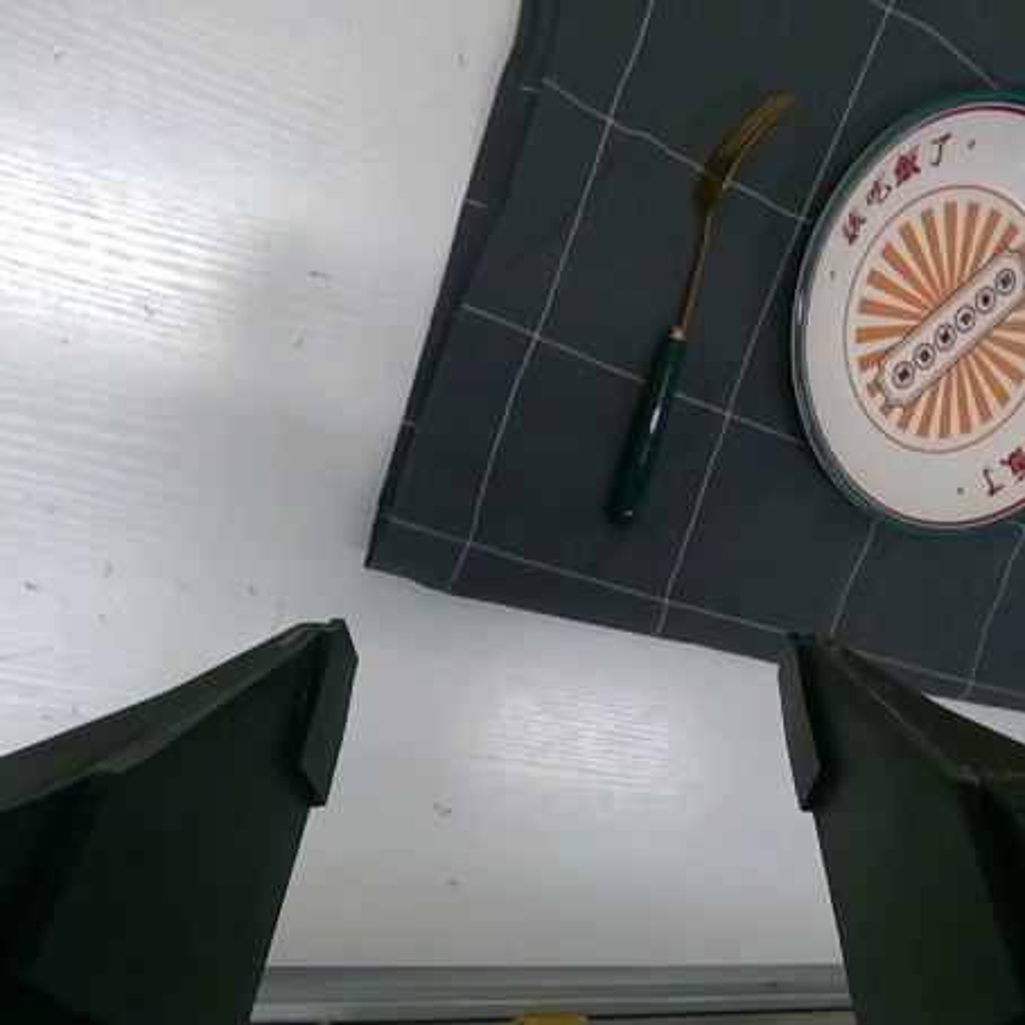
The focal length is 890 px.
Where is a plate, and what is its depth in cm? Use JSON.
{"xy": [969, 272], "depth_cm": 42.0}
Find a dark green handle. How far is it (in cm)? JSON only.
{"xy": [649, 427], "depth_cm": 37.9}
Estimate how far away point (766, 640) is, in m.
0.432
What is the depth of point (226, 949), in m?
0.110
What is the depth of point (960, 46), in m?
0.382
